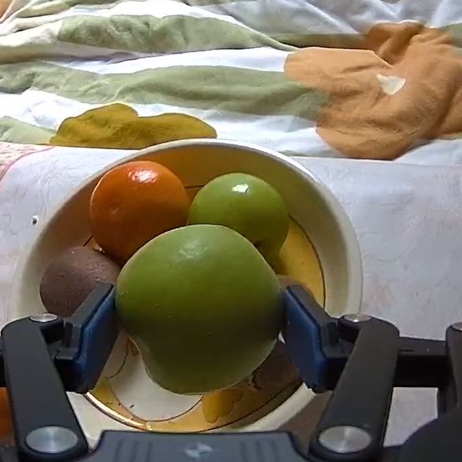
I'm wondering whether the large green fruit at (198, 298) is less wide than 4 in. Reply YES or NO. YES.
Along the viewing direction, how far away is the large green apple at (239, 202)? Use a full sentence. The distance from the camera to the large green apple at (239, 202) is 10.3 in.
Figure out whether the patterned quilt at (436, 23) or the large green fruit at (198, 298) is nearer the camera. Use a full sentence. Of the large green fruit at (198, 298) and the patterned quilt at (436, 23), the shallower in depth is the large green fruit.
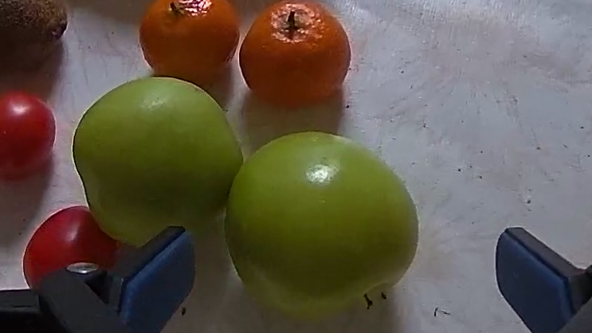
I'm wondering whether the green apple at (321, 223) is less wide than 5 in. Reply YES or NO. YES.
Along the viewing direction, how far away is the green apple at (321, 223)? Use a full sentence. The distance from the camera to the green apple at (321, 223) is 6.0 in.
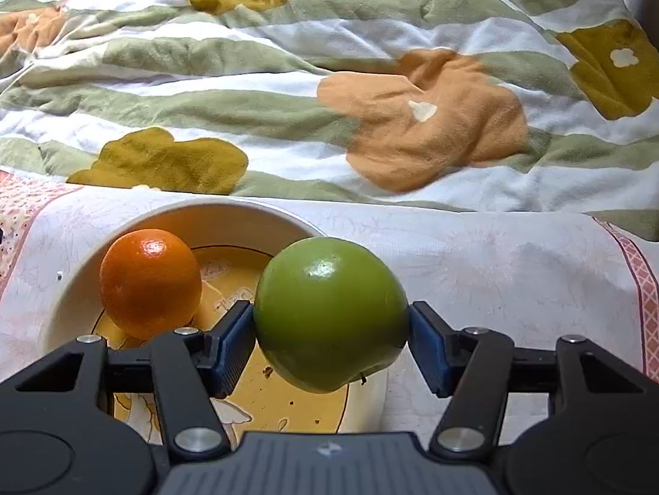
Along the viewing direction, how far away is the striped quilt at (422, 61)? Use a full sentence. The distance from the camera to the striped quilt at (422, 61) is 24.9 in.
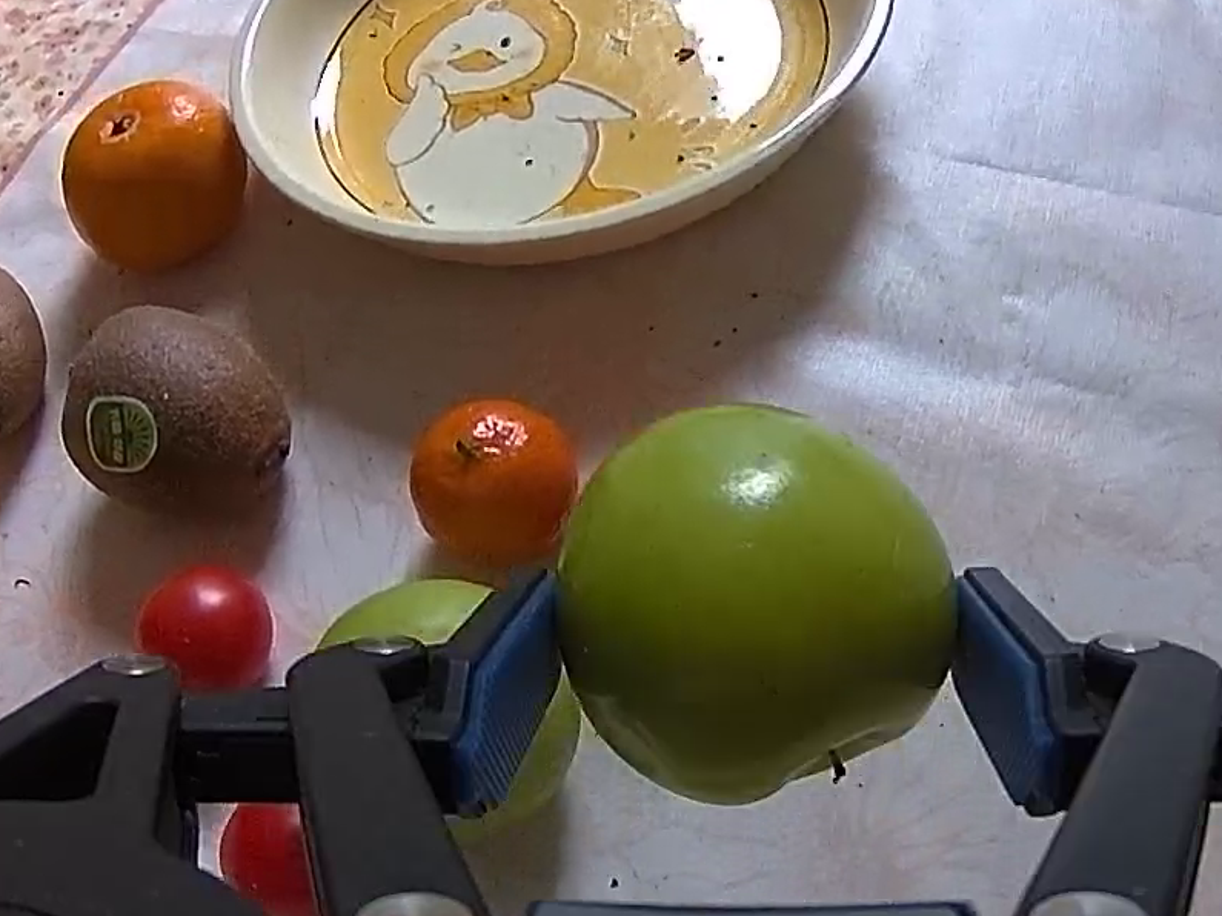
Along the viewing direction, how far away is the green apple at (750, 584)? Use a full sentence. The distance from the camera to the green apple at (750, 584) is 4.7 in.
